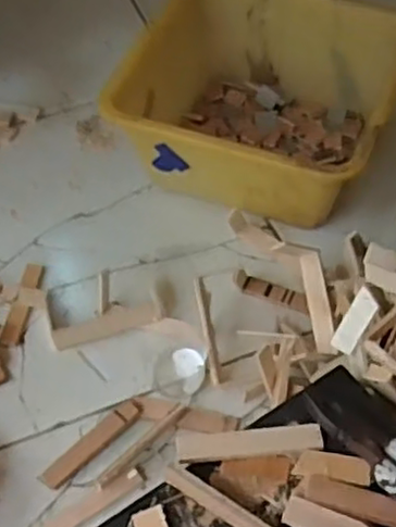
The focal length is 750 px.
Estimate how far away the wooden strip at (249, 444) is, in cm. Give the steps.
Endpoints: (175, 447), (323, 439)
Actual size ≈ 10.2 cm
Size in the image = √((323 − 175)² + (447 − 439)²) = 148 px
Depth = focal length × actual size / size in the image = 750 × 10.2 / 148 = 51.7 cm
